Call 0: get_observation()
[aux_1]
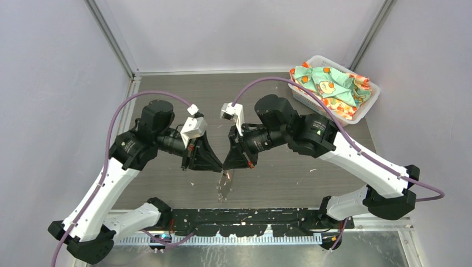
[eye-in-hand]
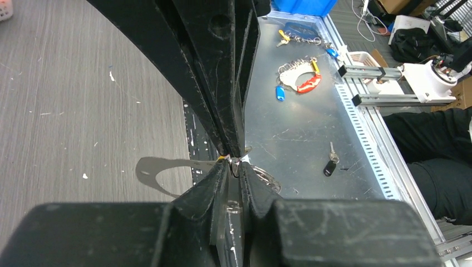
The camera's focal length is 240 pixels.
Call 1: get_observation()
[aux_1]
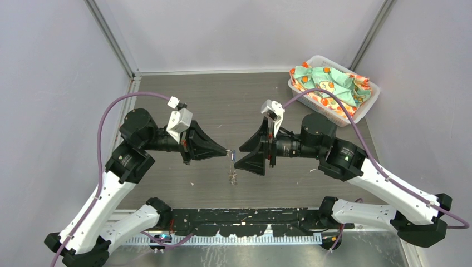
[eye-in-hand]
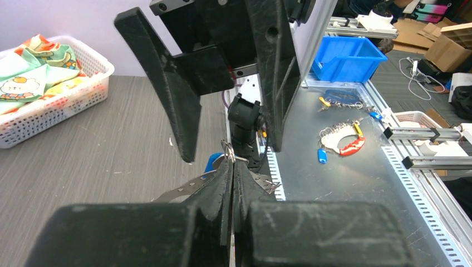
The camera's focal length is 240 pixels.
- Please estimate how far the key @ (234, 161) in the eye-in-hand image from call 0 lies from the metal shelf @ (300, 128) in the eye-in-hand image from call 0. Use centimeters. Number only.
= 50.2
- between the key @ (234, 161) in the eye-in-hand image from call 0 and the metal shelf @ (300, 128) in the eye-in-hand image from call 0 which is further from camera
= metal shelf
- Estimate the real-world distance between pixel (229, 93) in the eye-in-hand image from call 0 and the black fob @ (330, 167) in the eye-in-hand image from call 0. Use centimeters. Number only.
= 53.4
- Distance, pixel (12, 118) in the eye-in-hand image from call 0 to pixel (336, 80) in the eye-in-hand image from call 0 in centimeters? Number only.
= 80.4
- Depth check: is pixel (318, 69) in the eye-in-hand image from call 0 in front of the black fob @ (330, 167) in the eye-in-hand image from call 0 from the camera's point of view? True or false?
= false
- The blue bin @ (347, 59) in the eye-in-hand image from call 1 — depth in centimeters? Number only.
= 84.3
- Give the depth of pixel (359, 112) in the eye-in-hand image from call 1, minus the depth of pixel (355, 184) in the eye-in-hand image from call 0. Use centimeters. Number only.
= 23.2
